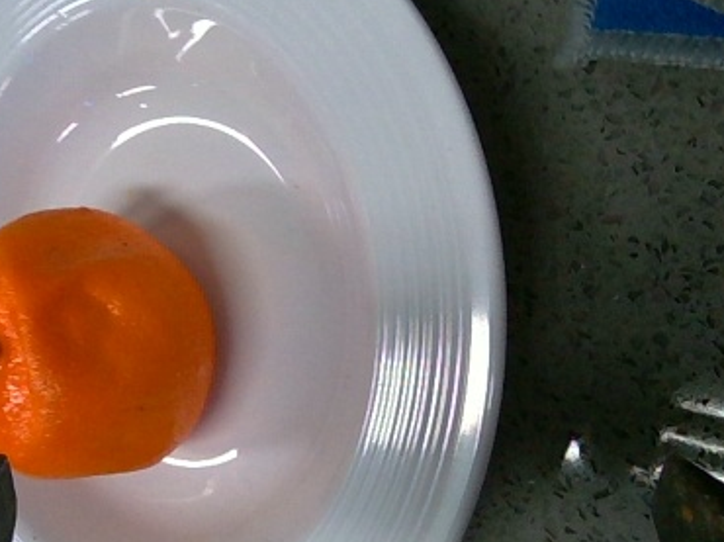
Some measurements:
- Is the separation between the orange located at <77, 335> and the tool tip below 19 centimetres?
- Yes
- From where this photo was taken, how far away is the plate located at <177, 51> in cm? Tell me briefly.
- That's 21.0 centimetres.
- How far do I need to slide sideways to line up with the plate located at <177, 51> in cm? Tell me briefly.
- I'd say 2.9 centimetres left.
